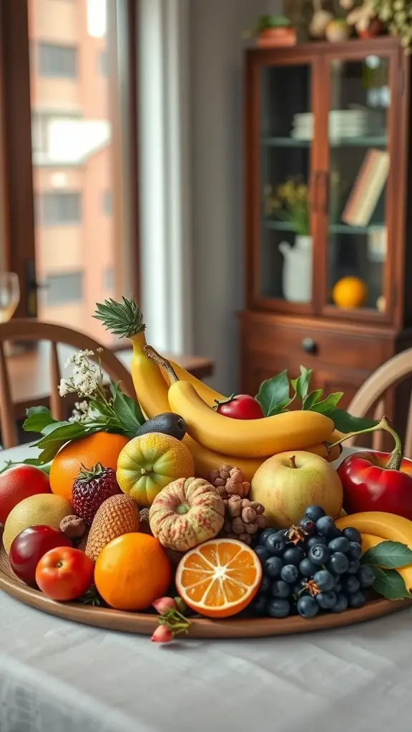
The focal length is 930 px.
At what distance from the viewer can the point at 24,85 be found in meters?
2.95

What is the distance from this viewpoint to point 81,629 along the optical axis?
0.98 meters

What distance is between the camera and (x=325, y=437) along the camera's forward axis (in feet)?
3.77

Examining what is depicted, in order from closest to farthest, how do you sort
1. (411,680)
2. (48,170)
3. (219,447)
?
(411,680), (219,447), (48,170)

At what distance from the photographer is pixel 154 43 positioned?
331cm

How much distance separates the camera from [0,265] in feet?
9.90

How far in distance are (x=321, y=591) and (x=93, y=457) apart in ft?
1.13

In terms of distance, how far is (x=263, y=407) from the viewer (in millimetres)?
1300

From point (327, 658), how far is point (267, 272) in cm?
269

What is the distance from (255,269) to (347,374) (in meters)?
0.57

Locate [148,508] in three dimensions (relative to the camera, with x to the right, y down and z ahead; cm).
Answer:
(-7, 16, 107)

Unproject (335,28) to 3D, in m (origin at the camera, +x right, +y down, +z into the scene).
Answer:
(0.44, -1.14, 3.14)

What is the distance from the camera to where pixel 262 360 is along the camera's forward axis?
3.48m

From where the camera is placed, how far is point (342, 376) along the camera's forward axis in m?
3.23

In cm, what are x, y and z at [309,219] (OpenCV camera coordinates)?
(37, -53, 336)

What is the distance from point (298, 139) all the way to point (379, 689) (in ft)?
8.98

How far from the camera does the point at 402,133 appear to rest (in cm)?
300

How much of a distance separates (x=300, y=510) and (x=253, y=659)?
0.19 m

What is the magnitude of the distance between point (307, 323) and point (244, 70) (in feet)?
3.10

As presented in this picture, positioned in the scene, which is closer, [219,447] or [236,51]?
[219,447]

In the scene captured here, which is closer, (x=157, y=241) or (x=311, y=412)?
(x=311, y=412)

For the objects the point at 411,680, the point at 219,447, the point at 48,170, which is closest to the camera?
the point at 411,680

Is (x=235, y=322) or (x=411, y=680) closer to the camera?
(x=411, y=680)
